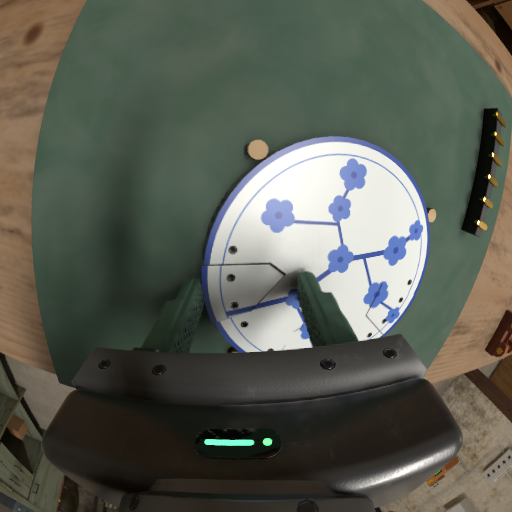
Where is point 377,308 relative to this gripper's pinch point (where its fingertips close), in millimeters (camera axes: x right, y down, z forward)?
(108, 23, 29)

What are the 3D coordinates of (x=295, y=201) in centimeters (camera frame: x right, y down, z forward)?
(2.4, -3.3, 14.8)

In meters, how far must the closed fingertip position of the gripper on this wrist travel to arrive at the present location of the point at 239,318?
0.024

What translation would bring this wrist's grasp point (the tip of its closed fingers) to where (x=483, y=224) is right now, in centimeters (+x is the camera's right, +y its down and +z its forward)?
(22.9, -5.3, 0.9)

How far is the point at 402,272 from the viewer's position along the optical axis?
0.184m

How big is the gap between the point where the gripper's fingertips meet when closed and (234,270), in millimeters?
17

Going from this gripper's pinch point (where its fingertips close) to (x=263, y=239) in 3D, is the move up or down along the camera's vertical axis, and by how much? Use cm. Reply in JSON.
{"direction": "up", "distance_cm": 3.2}

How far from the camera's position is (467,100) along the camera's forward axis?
0.486ft

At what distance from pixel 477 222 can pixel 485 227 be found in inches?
0.76

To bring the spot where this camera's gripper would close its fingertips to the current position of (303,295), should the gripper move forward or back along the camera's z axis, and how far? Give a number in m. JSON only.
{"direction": "back", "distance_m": 0.024}

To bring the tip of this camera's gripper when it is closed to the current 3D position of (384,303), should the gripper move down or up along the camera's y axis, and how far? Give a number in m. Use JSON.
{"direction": "down", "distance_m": 0.019}

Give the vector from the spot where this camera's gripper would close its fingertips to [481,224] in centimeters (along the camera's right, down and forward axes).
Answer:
(22.4, -5.2, 0.8)

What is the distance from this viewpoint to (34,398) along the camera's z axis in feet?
3.762

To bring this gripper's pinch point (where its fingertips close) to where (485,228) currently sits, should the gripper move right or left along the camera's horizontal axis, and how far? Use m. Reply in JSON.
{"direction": "right", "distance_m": 0.236}

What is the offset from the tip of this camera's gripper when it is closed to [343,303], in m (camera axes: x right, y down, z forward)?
(0.072, 0.015, 0.019)

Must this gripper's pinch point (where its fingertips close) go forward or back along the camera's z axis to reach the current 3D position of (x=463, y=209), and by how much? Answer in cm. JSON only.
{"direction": "forward", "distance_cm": 2.5}

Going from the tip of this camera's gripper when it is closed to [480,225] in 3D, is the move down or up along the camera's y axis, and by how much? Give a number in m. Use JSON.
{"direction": "up", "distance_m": 0.051}

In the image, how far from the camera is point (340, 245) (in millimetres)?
164
